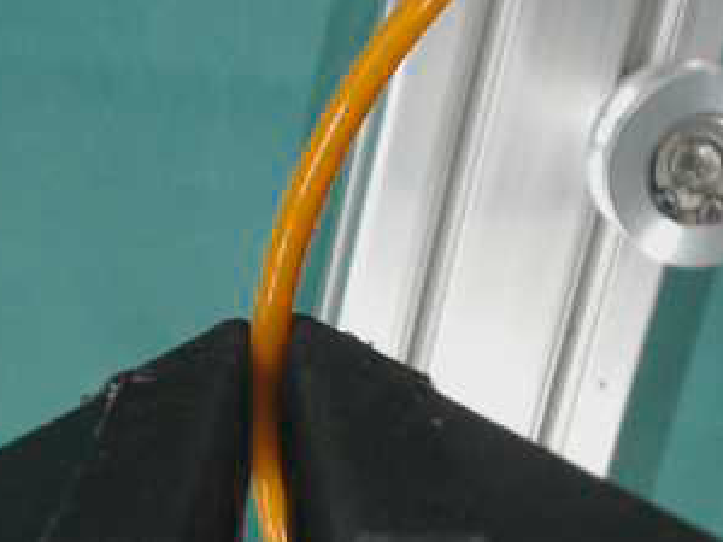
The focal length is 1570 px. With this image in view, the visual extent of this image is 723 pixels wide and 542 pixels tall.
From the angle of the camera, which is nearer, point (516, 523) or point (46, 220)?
point (516, 523)

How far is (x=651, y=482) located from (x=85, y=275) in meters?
0.133

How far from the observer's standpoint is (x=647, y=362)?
0.340 meters

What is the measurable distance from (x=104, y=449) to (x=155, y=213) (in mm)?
214

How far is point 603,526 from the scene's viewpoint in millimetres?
90

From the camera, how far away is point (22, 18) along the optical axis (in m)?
0.299

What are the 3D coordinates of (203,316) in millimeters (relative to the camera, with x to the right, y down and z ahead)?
(-33, 10, 324)

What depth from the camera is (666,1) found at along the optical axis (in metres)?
0.287

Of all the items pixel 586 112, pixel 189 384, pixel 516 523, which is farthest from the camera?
pixel 586 112

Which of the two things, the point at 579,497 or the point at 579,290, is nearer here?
the point at 579,497

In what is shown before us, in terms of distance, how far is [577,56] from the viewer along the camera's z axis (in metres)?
0.287

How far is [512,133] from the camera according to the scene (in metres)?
0.290

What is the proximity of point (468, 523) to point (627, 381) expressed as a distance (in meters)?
0.225

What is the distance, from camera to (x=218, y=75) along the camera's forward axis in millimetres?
308

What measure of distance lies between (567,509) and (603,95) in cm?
20.5

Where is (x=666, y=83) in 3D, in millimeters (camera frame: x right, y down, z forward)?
(48, -30, 254)

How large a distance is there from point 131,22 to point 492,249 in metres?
0.082

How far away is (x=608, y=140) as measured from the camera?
0.256 meters

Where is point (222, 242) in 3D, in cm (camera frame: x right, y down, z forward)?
(-2.8, -0.6, 31.9)

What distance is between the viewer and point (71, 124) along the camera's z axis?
0.307m

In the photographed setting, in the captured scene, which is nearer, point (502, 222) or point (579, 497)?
point (579, 497)

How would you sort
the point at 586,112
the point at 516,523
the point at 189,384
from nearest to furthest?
1. the point at 516,523
2. the point at 189,384
3. the point at 586,112
